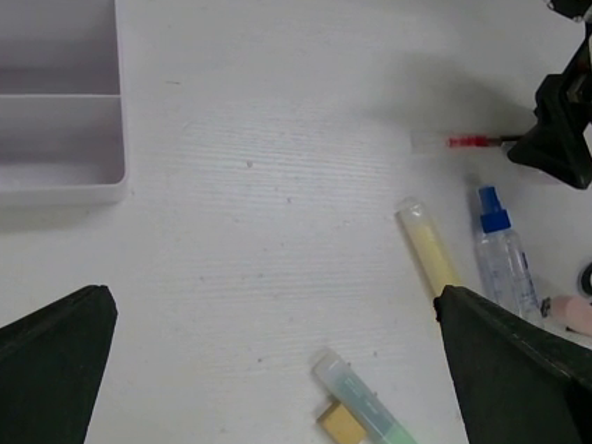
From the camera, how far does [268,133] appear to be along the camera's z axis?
42.4 cm

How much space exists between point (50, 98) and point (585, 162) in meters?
0.369

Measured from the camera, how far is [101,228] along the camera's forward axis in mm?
381

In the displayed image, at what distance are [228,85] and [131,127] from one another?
0.260 feet

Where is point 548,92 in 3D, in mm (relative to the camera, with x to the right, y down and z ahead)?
(173, -89, 376)

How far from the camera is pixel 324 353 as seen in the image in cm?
41.7

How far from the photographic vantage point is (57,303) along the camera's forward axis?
126 millimetres

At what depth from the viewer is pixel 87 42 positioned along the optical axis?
1.099ft

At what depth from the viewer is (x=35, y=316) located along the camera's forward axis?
0.116 metres

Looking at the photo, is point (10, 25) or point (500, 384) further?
point (10, 25)

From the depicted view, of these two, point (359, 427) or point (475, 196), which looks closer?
point (359, 427)

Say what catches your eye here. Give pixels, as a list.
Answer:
- tray (116, 63)

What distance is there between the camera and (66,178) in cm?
37.4

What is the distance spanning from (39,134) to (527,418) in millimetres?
335

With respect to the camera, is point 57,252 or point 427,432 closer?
point 57,252

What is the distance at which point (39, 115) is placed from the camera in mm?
315

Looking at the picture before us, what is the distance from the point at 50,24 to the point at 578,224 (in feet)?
1.504

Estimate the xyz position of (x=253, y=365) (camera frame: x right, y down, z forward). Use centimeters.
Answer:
(-3.1, 10.6, 40.1)
